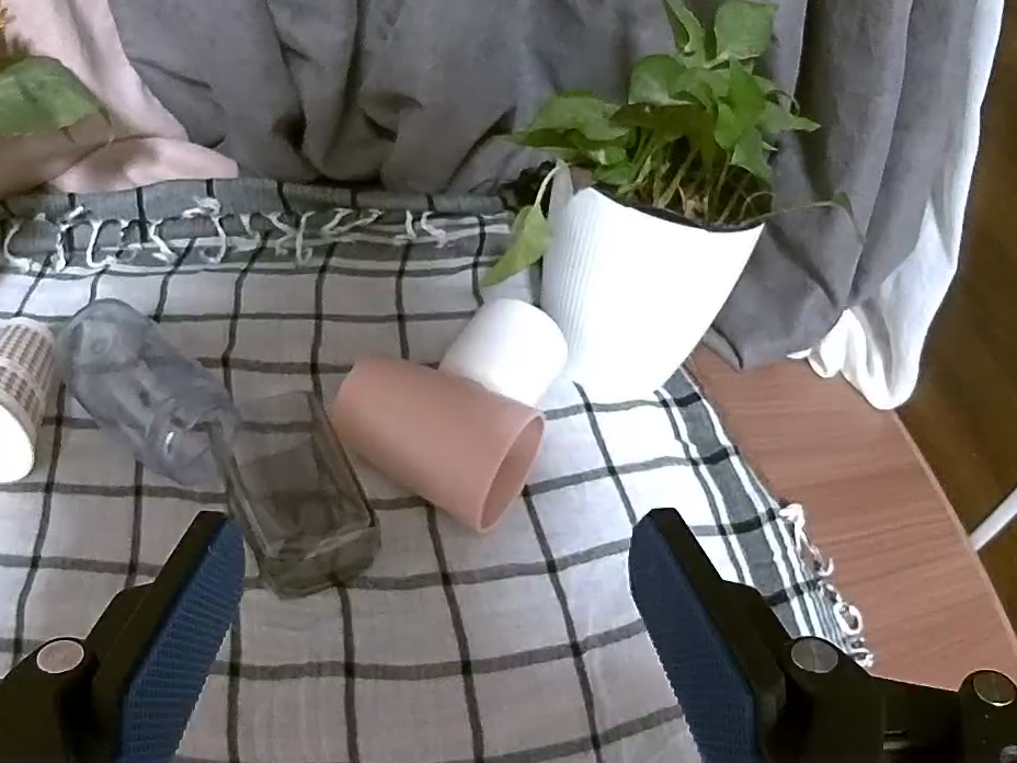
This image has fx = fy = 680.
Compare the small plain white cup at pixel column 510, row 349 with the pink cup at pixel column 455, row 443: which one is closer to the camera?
the pink cup

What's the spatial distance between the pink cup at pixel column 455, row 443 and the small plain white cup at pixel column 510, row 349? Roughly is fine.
~84 mm

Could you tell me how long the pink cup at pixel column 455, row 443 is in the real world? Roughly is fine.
~119 mm

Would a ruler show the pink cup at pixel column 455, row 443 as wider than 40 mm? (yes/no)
yes

